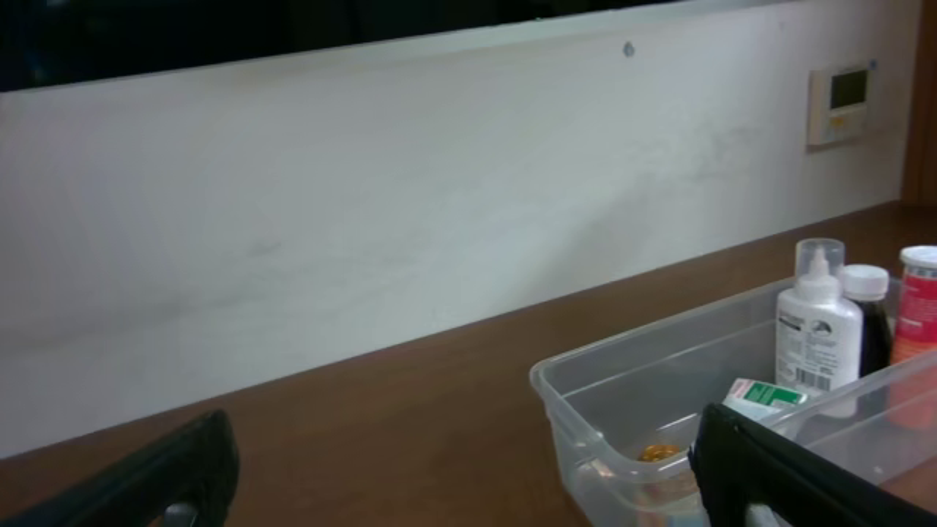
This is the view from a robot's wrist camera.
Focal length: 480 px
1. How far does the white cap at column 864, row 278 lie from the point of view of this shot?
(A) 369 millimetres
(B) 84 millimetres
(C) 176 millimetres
(A) 369 millimetres
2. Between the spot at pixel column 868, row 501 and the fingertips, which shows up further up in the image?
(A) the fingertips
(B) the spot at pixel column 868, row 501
(A) the fingertips
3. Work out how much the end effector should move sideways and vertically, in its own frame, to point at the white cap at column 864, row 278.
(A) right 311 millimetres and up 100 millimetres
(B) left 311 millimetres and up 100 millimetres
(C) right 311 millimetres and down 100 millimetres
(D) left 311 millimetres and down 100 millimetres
(C) right 311 millimetres and down 100 millimetres
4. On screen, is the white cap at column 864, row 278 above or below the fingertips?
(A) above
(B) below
(A) above
